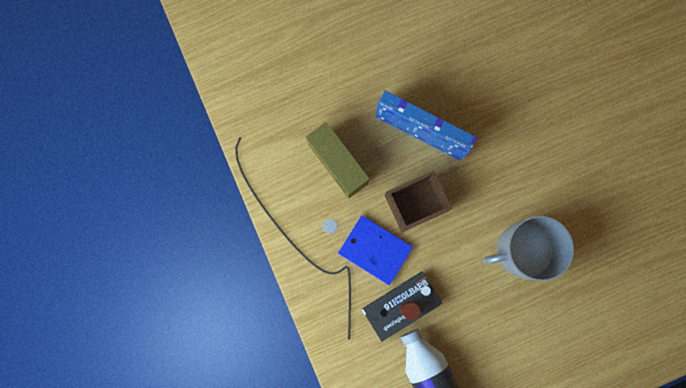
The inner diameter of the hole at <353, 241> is 0.9 cm.
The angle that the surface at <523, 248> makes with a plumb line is 90°.
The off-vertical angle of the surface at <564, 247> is 1°.
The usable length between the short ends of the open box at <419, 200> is 6.7 cm.
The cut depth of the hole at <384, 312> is 1.0 cm.
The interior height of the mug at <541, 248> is 7.9 cm.
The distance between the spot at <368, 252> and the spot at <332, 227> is 6.8 cm.
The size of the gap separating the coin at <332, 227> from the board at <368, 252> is 2.1 cm.
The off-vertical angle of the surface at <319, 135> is 90°.
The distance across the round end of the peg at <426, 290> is 1.3 cm.
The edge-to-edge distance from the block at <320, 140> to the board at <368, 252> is 3.2 cm.
